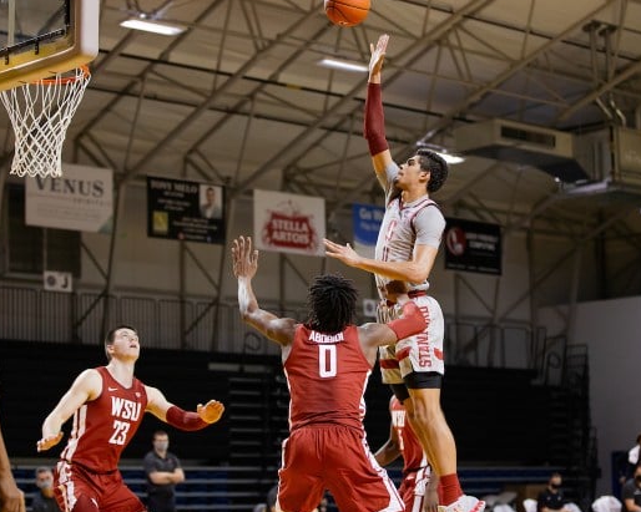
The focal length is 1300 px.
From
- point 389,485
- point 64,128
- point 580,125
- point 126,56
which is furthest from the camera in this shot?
point 580,125

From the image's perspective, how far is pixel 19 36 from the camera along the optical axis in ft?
30.8

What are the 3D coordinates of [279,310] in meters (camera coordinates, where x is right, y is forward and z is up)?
(-0.85, 27.40, -1.15)

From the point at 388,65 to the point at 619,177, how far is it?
4.98 meters

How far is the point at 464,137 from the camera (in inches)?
947

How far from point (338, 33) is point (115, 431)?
1469cm

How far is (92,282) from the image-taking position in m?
25.3

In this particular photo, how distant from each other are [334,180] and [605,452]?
29.0 feet

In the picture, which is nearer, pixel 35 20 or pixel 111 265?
pixel 35 20

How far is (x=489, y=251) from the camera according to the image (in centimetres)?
2781

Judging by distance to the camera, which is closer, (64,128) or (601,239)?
(64,128)

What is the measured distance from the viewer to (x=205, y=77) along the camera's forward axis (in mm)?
24135

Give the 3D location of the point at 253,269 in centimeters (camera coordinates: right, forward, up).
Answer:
(-38, 743, -8)

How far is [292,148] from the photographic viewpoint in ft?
83.4

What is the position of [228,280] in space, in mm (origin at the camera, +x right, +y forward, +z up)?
(-1904, 27094, -518)

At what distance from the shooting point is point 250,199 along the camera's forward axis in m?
27.8

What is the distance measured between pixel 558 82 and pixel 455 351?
7.09 meters

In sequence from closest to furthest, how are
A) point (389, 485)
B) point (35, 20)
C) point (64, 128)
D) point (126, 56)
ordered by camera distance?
1. point (389, 485)
2. point (35, 20)
3. point (64, 128)
4. point (126, 56)

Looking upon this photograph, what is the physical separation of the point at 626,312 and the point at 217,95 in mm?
12177

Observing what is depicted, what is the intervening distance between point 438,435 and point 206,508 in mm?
15627

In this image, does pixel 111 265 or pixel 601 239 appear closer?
pixel 111 265

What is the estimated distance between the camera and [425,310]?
7.68 m

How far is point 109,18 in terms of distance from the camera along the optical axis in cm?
2125
